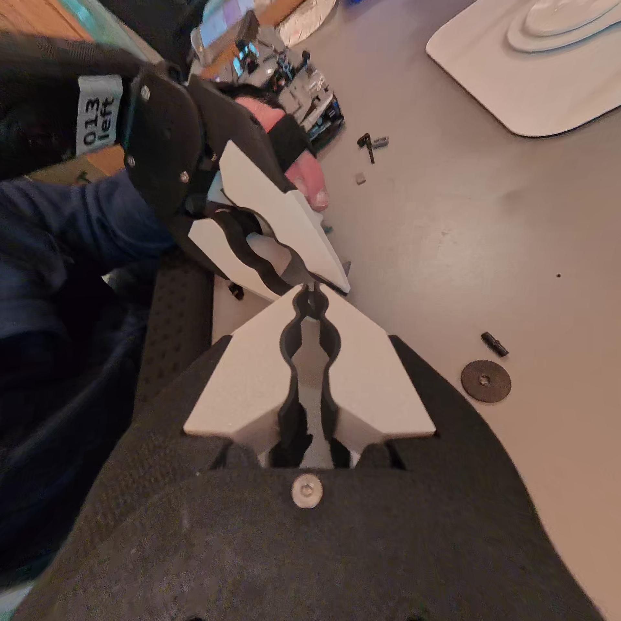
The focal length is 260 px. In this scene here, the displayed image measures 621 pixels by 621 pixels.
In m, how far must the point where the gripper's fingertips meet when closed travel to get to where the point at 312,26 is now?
0.614

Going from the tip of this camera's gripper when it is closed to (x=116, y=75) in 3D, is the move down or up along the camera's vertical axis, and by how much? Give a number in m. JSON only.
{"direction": "up", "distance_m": 0.103}

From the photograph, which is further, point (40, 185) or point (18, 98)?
point (40, 185)

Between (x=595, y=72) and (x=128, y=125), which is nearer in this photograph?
(x=128, y=125)

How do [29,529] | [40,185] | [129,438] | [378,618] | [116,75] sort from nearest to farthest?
1. [378,618]
2. [129,438]
3. [116,75]
4. [29,529]
5. [40,185]

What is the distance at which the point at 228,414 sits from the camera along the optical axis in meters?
0.067

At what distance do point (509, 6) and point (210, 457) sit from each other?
1.443ft

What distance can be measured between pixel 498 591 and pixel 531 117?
284 mm

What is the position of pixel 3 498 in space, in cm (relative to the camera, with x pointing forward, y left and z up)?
(21.1, 24.8, -15.2)

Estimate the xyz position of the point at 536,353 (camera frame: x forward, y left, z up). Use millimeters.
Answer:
(146, -127, -24)

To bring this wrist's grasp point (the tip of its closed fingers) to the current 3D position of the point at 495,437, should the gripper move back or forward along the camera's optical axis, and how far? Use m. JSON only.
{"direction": "back", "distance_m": 0.090}

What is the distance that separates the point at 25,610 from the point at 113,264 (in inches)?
16.57

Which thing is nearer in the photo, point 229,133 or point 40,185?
point 229,133

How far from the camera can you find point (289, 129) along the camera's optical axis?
0.517 ft

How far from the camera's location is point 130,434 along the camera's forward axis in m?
0.062

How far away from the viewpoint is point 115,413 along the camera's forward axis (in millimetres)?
311

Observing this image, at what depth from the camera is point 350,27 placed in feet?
1.357

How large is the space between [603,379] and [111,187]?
0.471 m

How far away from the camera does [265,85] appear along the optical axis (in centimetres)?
33.9

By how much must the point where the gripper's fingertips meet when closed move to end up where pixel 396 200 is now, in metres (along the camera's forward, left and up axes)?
(0.084, -0.078, 0.085)

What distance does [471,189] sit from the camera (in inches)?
8.06

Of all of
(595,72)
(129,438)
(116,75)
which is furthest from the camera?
(595,72)

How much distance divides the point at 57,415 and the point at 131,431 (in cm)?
28.8

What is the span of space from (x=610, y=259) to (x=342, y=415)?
0.608 feet

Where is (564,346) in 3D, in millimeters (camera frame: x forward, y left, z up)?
(141, -138, -19)

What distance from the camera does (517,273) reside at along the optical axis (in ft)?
0.544

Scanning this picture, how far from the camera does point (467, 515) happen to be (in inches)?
1.82
